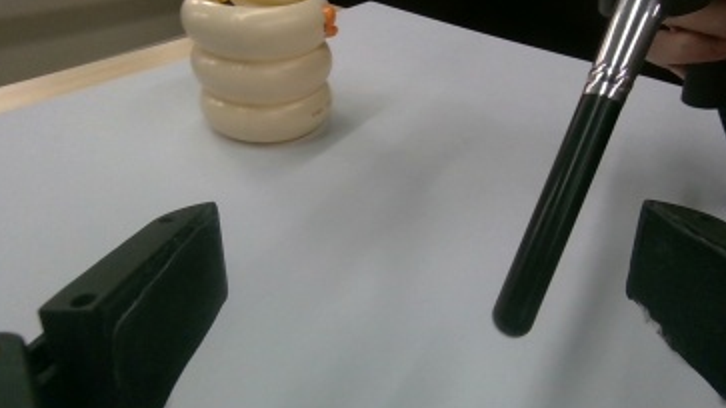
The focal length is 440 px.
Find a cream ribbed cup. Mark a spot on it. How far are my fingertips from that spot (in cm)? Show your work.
Where the fingertips would meet: pixel (419, 219), depth ≈ 11.4 cm
Cream ribbed cup: pixel (259, 55), depth ≈ 28.4 cm
Forward = object depth − fingertip depth = 28.4 − 11.4 = 17.0 cm
Right of the fingertips ≈ -9.0 cm
Down from the fingertips ≈ -9.7 cm
Total distance = √(forward² + right² + down²) = √(17.0² + (-9.0)² + (-9.7)²) = 21.5 cm
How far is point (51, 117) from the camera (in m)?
0.342
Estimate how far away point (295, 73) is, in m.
0.303
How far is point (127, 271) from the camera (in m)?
0.065
